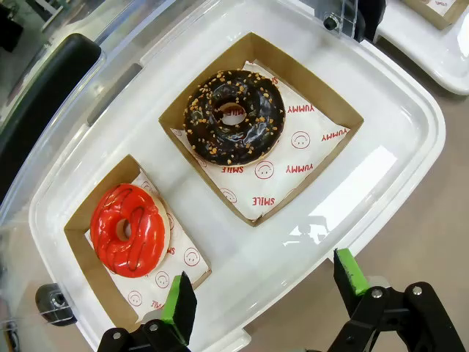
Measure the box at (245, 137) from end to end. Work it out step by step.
Real size ~ 13.8 cm
Opposite edges: (204, 179), (311, 72)
Size in pixels = sqrt((311 - 204)**2 + (179 - 72)**2) = 151 px
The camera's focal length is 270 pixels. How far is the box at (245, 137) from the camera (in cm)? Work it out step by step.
Distance = focal length * real size / size in pixels = 270 * 13.8 / 151 = 24.7 cm
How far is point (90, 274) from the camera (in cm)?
25.8
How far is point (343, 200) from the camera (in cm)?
22.4
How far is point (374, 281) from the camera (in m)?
0.095
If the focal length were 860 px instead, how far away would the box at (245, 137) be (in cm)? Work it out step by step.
Distance = focal length * real size / size in pixels = 860 * 13.8 / 151 = 78.6 cm
